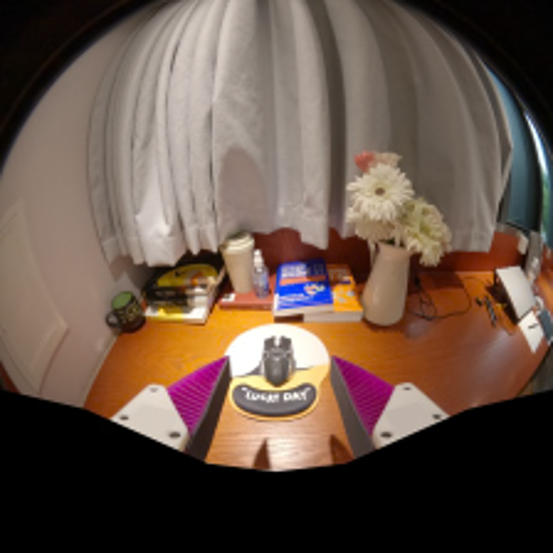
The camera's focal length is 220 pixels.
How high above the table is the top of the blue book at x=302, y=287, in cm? 6.1 centimeters
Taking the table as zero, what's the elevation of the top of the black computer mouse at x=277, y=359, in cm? 4.2 centimeters
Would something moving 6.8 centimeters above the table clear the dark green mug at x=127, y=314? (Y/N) N
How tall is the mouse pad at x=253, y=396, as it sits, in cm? 2.1 centimeters
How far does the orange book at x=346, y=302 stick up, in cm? 4.2 centimeters
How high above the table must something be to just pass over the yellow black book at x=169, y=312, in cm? 3.1 centimeters
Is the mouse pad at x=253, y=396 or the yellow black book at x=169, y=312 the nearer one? the mouse pad
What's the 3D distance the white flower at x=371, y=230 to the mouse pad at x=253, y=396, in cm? 38.3 centimeters
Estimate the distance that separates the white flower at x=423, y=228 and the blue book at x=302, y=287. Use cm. 33.7 centimeters
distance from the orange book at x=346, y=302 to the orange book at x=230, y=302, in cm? 31.1 centimeters
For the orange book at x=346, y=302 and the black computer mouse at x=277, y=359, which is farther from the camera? the orange book
